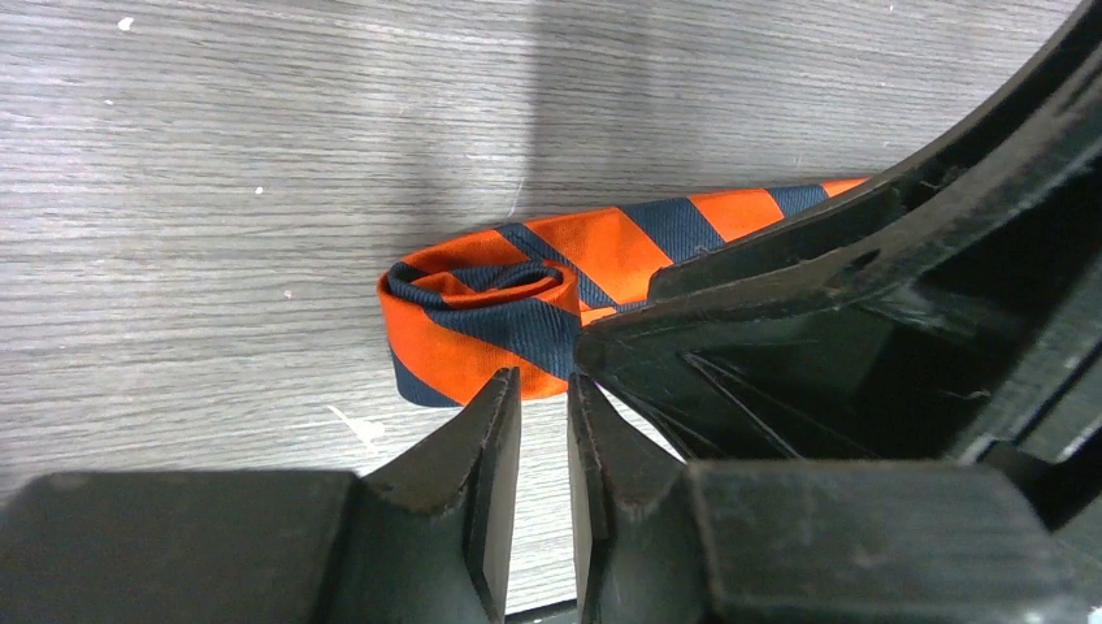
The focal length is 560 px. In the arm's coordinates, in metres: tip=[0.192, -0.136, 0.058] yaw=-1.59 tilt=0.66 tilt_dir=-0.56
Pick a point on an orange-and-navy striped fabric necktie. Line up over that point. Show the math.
Orange-and-navy striped fabric necktie: at (491, 298)
Going straight down, the gripper lands at: (532, 372)
Gap right in the image ≈ -0.009 m
Gap up in the image ≈ 0.021 m
Image right, in the arm's axes = (cos(yaw), sin(yaw)) = (cos(-1.59), sin(-1.59)) = (-0.019, -1.000)
Image up, in the arm's axes = (-sin(yaw), cos(yaw)) = (1.000, -0.019)
Move = gap right × image right + gap up × image up = -0.009 × (-0.019, -1.000) + 0.021 × (1.000, -0.019) = (0.021, 0.009) m
New position = tip + move = (0.192, -0.136) + (0.021, 0.009) = (0.213, -0.127) m
Length of the move = √(0.021² + 0.009²) = 0.023 m
Already lined up (within 0.02 m)? 0.023 ≥ 0.02, so no
